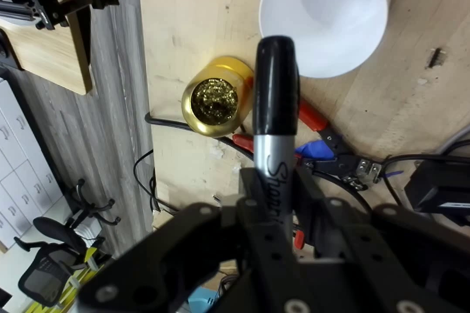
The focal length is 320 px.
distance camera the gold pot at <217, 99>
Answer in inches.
I'd estimate 12.1 in.

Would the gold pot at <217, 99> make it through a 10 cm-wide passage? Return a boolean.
True

